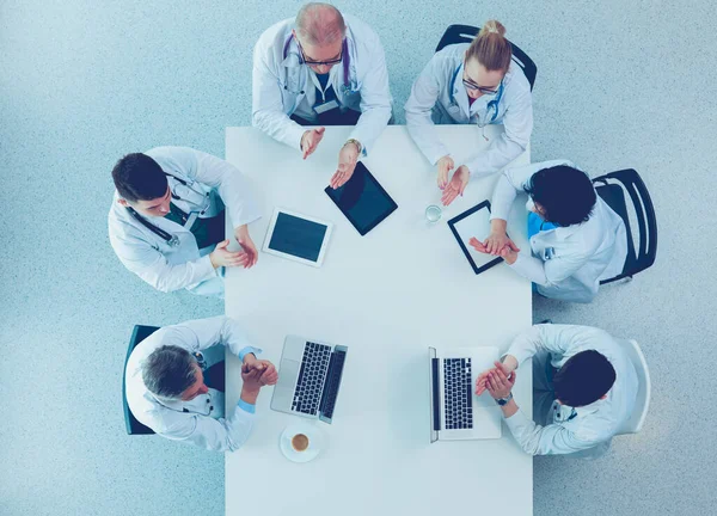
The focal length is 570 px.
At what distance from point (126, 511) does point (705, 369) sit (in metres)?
2.77

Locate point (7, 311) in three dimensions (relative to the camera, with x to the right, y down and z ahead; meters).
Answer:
(-1.66, 0.25, 2.71)

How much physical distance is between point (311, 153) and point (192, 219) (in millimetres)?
528

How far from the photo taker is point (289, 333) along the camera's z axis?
2.02m

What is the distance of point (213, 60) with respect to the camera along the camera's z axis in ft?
9.28

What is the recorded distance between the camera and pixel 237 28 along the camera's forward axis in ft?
9.29

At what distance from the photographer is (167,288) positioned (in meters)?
2.10

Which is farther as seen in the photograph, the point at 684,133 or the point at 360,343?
the point at 684,133

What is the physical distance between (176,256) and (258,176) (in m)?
0.45

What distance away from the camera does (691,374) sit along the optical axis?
2684 millimetres

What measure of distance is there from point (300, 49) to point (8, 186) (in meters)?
1.75

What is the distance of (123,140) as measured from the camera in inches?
110

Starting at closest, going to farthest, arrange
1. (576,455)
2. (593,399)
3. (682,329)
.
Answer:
1. (593,399)
2. (576,455)
3. (682,329)

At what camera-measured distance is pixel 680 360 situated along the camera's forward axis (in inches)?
106

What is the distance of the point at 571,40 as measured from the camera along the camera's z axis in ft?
9.34

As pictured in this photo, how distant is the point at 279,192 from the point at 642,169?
6.05 feet

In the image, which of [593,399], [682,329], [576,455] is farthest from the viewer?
[682,329]

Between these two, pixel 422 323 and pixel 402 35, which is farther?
pixel 402 35

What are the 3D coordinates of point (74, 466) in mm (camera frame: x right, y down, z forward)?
(-1307, 960, 2637)

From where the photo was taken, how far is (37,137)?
2.80 metres

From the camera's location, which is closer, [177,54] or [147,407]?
[147,407]

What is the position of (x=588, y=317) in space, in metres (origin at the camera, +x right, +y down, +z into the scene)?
(1.09, 0.28, 2.72)

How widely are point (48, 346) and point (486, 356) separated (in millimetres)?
2027
